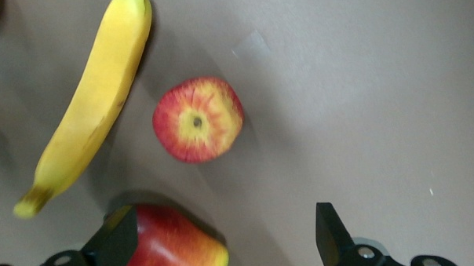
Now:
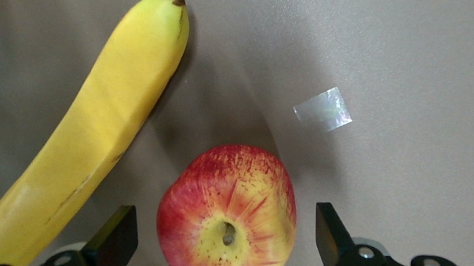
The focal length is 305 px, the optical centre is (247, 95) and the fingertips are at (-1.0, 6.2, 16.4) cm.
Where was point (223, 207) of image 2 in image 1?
[189, 103]
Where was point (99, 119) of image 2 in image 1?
[104, 77]
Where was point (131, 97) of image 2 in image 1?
[122, 57]
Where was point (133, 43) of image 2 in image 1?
[117, 21]
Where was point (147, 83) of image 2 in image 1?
[131, 45]
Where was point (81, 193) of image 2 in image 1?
[101, 129]
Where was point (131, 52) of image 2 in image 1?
[117, 27]
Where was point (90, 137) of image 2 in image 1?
[101, 90]
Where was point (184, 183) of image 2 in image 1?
[165, 96]
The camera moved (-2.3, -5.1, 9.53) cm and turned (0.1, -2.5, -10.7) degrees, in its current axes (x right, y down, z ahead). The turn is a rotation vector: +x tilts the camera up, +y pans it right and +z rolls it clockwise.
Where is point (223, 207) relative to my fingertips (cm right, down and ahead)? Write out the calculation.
Same point in image 1: (189, 103)
Lens distortion: small
Corrected for the turn = (189, 103) rotated by (-0.1, 2.5, 10.7) degrees = (202, 94)
Parallax in y = 94 - 207 = -113 px
Pixels from centre = 94 - 95 = -1 px
Depth = (focal length * move down - pixels from centre * move ahead) / parallax = (305 * (-5.1) - (-1) * 9.53) / (-113) = (-1555.5 - (-9.53)) / (-113) = -1545.97 / (-113) = 13.7 cm
Right of the camera = (x - centre x) * depth / focal length = (223 - 247) * 13.7 / 305 = -1.1 cm
Down from the camera = (y - centre y) * depth / focal length = (207 - 95) * 13.7 / 305 = 5.0 cm
Offset = (right, down, depth) - fingertips = (-1.1, 5.0, 13.7) - (-1.0, 6.2, 16.4) = (-0.1, -1.2, -2.7) cm
Between the fingers? maybe
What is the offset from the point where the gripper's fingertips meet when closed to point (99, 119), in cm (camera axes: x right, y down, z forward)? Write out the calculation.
Same point in image 1: (104, 77)
Lens distortion: small
Corrected for the turn = (104, 77) rotated by (-0.1, 2.5, 10.7) degrees = (125, 53)
Parallax in y = 53 - 119 = -66 px
Pixels from centre = 53 - 95 = -42 px
Depth = (focal length * move down - pixels from centre * move ahead) / parallax = (305 * (-5.1) - (-42) * 9.53) / (-66) = (-1555.5 - (-400.26)) / (-66) = -1155.24 / (-66) = 17.5 cm
Right of the camera = (x - centre x) * depth / focal length = (99 - 247) * 17.5 / 305 = -8.5 cm
Down from the camera = (y - centre y) * depth / focal length = (119 - 95) * 17.5 / 305 = 1.4 cm
Offset = (right, down, depth) - fingertips = (-8.5, 1.4, 17.5) - (-1.0, 6.2, 16.4) = (-7.5, -4.8, 1.1) cm
Between the fingers? no
